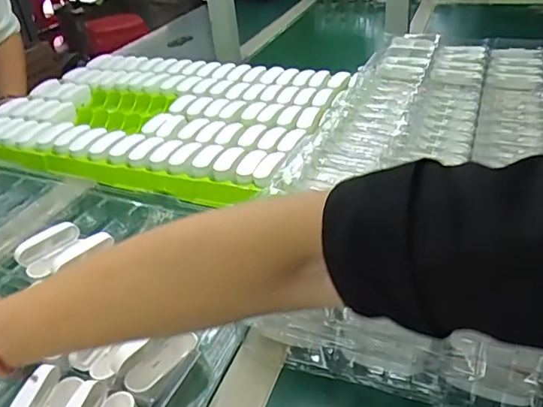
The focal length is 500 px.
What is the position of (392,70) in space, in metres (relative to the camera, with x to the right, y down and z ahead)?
(0.175, -0.192, 0.717)

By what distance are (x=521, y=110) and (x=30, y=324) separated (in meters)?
0.564

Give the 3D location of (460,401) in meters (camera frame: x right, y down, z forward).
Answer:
(0.134, 0.140, 0.350)

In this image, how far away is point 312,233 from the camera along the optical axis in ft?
0.826

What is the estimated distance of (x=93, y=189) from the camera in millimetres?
615

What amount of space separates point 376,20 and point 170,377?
1351 mm

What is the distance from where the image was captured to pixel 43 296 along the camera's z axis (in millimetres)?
275

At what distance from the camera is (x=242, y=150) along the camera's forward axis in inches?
26.02

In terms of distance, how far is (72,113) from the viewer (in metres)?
0.821

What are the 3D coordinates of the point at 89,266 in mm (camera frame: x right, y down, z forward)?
(-99, 35, 275)

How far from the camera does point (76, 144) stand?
27.39 inches

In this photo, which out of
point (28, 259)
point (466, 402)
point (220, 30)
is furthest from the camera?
point (220, 30)

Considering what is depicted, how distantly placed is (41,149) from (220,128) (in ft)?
0.820

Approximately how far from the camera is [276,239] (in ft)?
0.839

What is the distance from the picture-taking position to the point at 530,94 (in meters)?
0.615

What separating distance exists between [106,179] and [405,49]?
18.82 inches

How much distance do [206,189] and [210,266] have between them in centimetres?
36.6

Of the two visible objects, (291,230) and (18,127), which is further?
(18,127)

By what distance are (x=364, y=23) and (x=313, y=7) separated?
0.575 feet

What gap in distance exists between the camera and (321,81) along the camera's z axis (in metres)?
0.850

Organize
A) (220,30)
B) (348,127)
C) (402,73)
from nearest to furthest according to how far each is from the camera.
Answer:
(348,127)
(402,73)
(220,30)

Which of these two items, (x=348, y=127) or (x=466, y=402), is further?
(x=348, y=127)

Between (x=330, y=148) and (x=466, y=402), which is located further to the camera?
(x=330, y=148)
